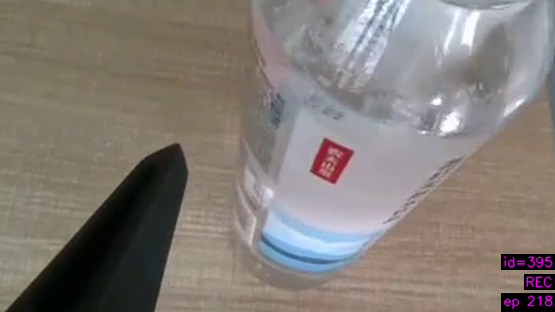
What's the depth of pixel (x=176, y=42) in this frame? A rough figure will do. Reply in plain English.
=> The camera's distance to pixel (x=176, y=42) comes out to 28 cm.
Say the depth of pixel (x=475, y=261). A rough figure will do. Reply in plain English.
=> From the viewpoint of this photo, pixel (x=475, y=261) is 25 cm away.
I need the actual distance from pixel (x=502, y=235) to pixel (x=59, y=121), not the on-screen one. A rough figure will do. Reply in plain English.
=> The segment joining pixel (x=502, y=235) and pixel (x=59, y=121) has a length of 23 cm.
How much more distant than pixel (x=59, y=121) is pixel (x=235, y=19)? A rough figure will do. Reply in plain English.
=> Compared with pixel (x=59, y=121), pixel (x=235, y=19) is farther from the lens by 4 cm.
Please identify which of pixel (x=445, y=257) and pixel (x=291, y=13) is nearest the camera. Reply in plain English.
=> Between pixel (x=445, y=257) and pixel (x=291, y=13), the lens is nearest to pixel (x=291, y=13).
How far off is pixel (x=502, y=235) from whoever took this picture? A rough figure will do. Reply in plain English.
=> The z-distance from the camera to pixel (x=502, y=235) is 26 cm.
